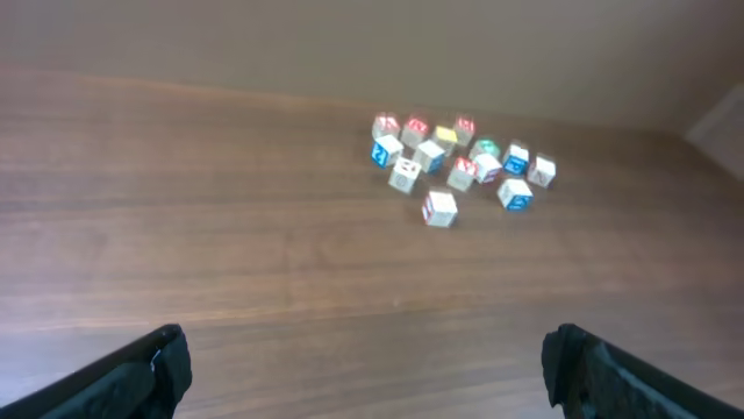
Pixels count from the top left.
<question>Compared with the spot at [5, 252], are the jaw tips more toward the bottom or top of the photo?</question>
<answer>bottom</answer>
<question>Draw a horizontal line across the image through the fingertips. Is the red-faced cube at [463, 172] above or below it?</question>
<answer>above</answer>
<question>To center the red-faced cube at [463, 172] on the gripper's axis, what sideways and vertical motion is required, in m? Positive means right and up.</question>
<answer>0.122, -0.108</answer>
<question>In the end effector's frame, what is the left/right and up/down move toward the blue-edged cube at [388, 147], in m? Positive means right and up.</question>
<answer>0.021, -0.074</answer>
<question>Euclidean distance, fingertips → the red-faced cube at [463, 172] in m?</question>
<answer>0.444</answer>
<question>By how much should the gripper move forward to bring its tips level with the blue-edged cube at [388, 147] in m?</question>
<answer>0.421</answer>
